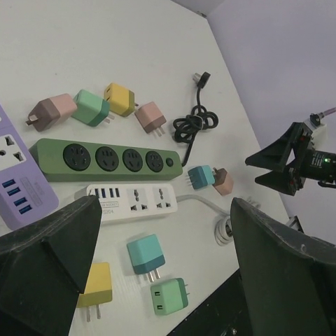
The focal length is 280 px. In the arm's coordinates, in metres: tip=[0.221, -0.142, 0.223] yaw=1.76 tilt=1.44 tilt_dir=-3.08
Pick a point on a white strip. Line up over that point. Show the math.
White strip: pixel (132, 201)
Going straight down, the gripper lands at: (22, 254)
Offset right in the picture ~ 0.113 m
Offset up in the picture ~ 0.086 m
Picture right, in the arm's axes = (cos(yaw), sin(yaw)) = (cos(1.76), sin(1.76)) = (-0.188, 0.982)
Picture up, in the arm's axes = (-sin(yaw), cos(yaw)) = (-0.982, -0.188)
Move = offset right * picture right + offset up * picture up = 0.113 * (-0.188, 0.982) + 0.086 * (-0.982, -0.188) = (-0.106, 0.095) m
Target = tip + move = (0.221, -0.142) + (-0.106, 0.095) = (0.115, -0.047) m
Distance to move = sqrt((-0.106)**2 + 0.095**2) = 0.142 m
Lined up already (within 0.02 m)? 0.142 >= 0.02, so no
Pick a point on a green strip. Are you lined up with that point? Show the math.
Green strip: pixel (106, 157)
Going straight down, the gripper lands at: (22, 254)
Offset right in the picture ~ 0.065 m
Offset up in the picture ~ 0.135 m
Picture right, in the arm's axes = (cos(yaw), sin(yaw)) = (cos(1.76), sin(1.76)) = (-0.188, 0.982)
Picture up, in the arm's axes = (-sin(yaw), cos(yaw)) = (-0.982, -0.188)
Move = offset right * picture right + offset up * picture up = 0.065 * (-0.188, 0.982) + 0.135 * (-0.982, -0.188) = (-0.145, 0.038) m
Target = tip + move = (0.221, -0.142) + (-0.145, 0.038) = (0.076, -0.104) m
Distance to move = sqrt((-0.145)**2 + 0.038**2) = 0.150 m
Lined up (within 0.02 m)? 0.150 >= 0.02, so no
